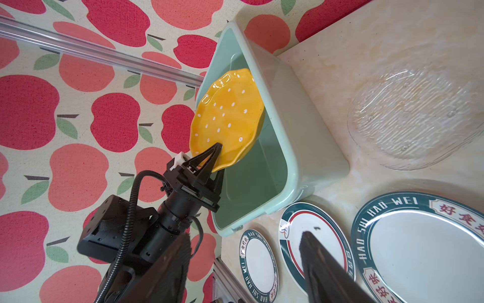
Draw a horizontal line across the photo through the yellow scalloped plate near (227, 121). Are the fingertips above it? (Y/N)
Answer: N.
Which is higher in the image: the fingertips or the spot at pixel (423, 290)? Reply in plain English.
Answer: The fingertips are higher in the image.
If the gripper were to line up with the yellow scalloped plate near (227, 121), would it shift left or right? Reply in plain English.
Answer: To reach the yellow scalloped plate near (227, 121), the hand has to go left.
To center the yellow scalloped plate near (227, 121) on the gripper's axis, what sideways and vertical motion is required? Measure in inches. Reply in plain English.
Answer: The sideways and vertical offset from the gripper's axis to the yellow scalloped plate near (227, 121) is 1.2in to the left and 1.0in down.
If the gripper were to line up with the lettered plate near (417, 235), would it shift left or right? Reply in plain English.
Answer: To reach the lettered plate near (417, 235), the hand has to go right.
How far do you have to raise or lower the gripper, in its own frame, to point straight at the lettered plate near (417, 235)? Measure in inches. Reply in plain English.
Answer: In the tool frame, the vertical correction needed to align with the lettered plate near (417, 235) is 5.0in down.
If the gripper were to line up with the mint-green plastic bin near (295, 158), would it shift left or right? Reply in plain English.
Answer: To reach the mint-green plastic bin near (295, 158), the hand has to go right.
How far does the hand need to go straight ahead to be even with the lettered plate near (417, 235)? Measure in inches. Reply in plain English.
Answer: The along-axis distance from the fingertips to the lettered plate near (417, 235) works out to 3.7in.
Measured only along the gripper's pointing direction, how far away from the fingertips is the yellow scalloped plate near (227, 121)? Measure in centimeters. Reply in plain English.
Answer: The forward distance from the fingertips along the approach axis to the yellow scalloped plate near (227, 121) is 25.9cm.
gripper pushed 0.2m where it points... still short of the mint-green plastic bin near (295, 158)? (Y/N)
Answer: N
